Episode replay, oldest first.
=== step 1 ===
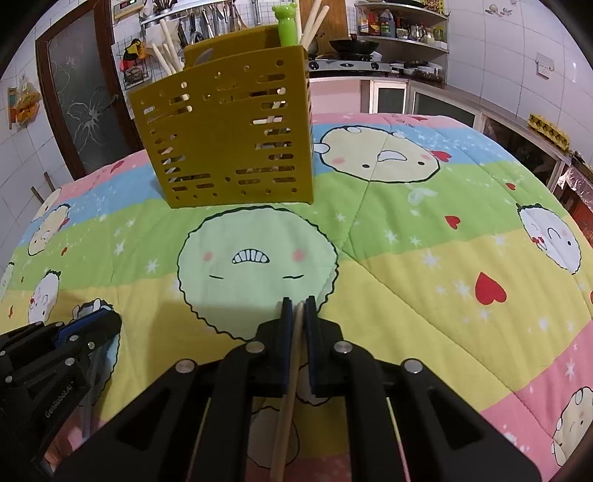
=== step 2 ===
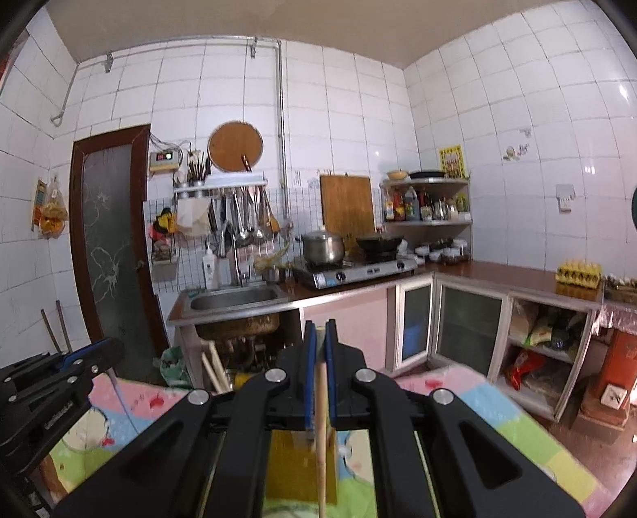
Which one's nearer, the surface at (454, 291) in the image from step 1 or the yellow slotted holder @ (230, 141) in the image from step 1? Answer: The surface at (454, 291) in the image from step 1
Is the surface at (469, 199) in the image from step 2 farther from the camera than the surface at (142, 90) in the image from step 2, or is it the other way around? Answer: The surface at (469, 199) in the image from step 2
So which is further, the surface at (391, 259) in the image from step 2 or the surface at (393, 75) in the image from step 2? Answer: The surface at (393, 75) in the image from step 2
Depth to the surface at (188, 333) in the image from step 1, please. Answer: 4.7 inches
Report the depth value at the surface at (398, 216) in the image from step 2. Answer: 76.6 inches
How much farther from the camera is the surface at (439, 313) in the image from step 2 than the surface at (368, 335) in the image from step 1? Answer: 53.8 inches
